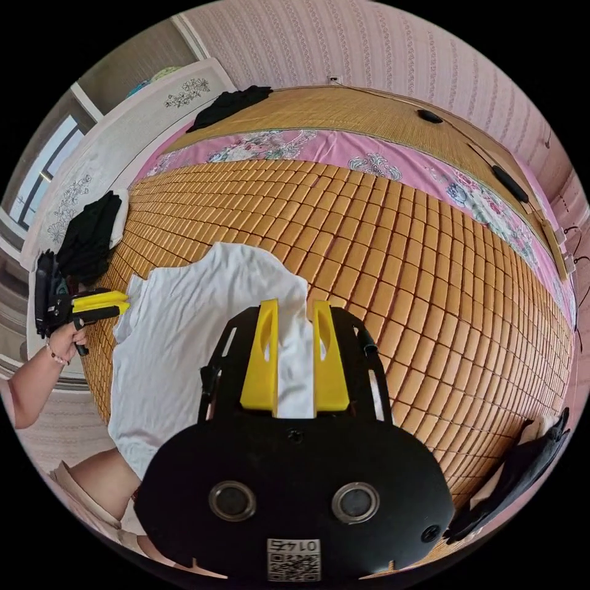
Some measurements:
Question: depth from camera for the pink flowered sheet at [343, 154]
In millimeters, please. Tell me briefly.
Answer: The range from the camera to the pink flowered sheet at [343, 154] is 273 millimeters.

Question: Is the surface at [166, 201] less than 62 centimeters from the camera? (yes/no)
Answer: Yes.

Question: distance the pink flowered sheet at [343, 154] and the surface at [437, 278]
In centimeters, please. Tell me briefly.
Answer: Straight-line distance, the pink flowered sheet at [343, 154] to the surface at [437, 278]: 30.3 centimeters.

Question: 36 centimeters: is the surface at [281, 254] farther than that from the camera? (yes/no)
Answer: No.

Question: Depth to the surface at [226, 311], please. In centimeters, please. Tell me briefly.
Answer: In camera coordinates, the surface at [226, 311] has a depth of 22.0 centimeters.

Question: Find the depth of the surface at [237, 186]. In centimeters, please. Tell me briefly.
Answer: Measured from the camera, the surface at [237, 186] is 29.7 centimeters away.

